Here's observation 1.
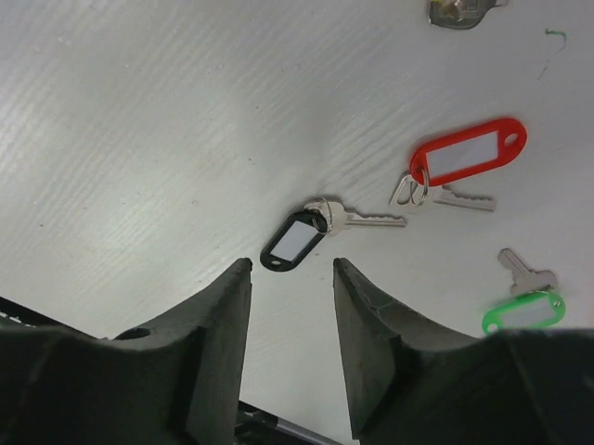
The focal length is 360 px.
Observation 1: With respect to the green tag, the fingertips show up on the left side of the frame.
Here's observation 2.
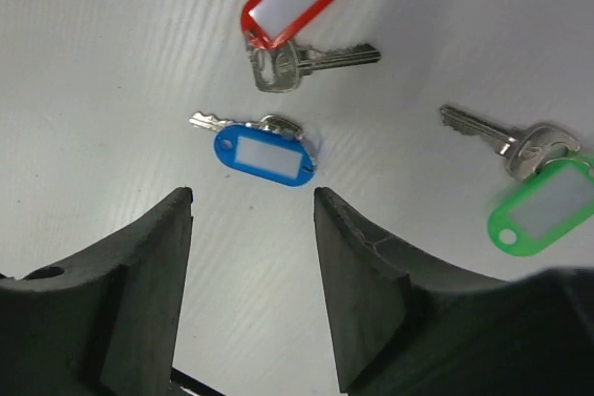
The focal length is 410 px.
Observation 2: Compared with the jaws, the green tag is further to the right in the image.
